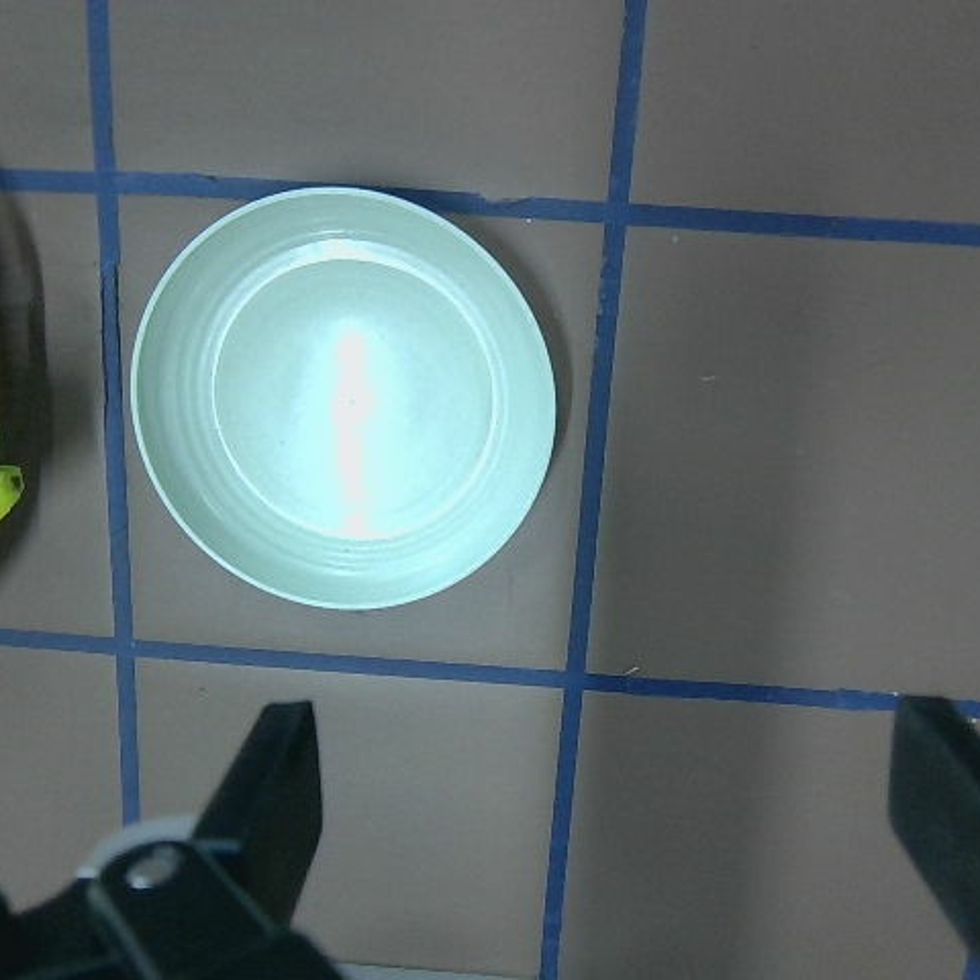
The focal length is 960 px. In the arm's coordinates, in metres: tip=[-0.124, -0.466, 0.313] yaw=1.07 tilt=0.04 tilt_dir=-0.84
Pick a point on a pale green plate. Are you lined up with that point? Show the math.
Pale green plate: pixel (344, 388)
Where the gripper would land: (581, 411)
Error right in the image ≈ -0.113 m
Error up in the image ≈ 0.013 m
Image right, in the arm's axes = (cos(yaw), sin(yaw)) = (cos(1.07), sin(1.07)) = (0.480, 0.877)
Image up, in the arm's axes = (-sin(yaw), cos(yaw)) = (-0.877, 0.480)
Move = error right * image right + error up * image up = -0.113 * (0.480, 0.877) + 0.013 * (-0.877, 0.480) = (-0.066, -0.093) m
Target = tip + move = (-0.124, -0.466) + (-0.066, -0.093) = (-0.190, -0.559) m
Length of the move = sqrt((-0.066)^2 + (-0.093)^2) = 0.114 m
Lined up (within 0.02 m)? 0.114 >= 0.02, so no
